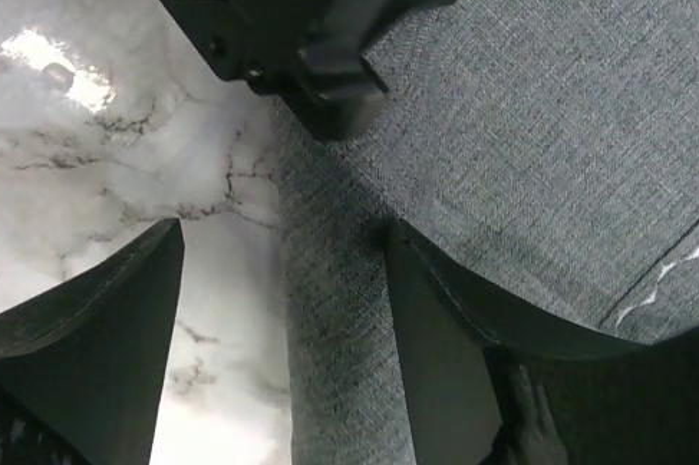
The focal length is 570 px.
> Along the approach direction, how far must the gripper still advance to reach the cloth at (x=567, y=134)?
approx. 1.8 in
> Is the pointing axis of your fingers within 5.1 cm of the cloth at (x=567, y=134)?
no
